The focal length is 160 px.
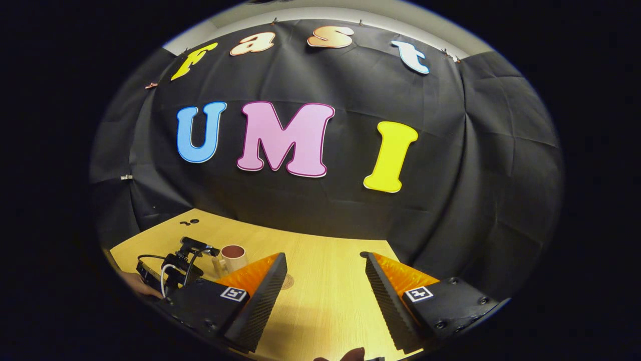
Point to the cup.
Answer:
[234, 257]

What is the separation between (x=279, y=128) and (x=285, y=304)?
0.64 meters

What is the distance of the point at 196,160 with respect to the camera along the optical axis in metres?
0.57

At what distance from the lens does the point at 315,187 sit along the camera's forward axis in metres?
0.61

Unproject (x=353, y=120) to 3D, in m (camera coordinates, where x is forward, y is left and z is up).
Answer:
(0.541, -0.117, 0.270)

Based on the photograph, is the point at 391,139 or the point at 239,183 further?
the point at 239,183

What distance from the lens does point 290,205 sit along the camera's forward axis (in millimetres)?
643

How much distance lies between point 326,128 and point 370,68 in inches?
14.80

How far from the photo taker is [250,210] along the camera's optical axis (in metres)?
0.66

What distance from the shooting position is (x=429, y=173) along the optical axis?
0.58 meters

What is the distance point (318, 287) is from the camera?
1.231 ft

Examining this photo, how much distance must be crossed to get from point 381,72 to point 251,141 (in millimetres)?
628

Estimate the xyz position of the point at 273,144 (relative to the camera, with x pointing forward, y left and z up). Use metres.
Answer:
(0.560, 0.177, 0.168)

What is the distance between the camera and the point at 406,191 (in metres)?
0.60

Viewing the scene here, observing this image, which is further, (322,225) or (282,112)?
(322,225)

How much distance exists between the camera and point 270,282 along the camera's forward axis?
8.9 cm

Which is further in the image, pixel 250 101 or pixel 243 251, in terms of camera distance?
pixel 250 101

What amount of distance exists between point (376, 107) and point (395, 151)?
0.20 m
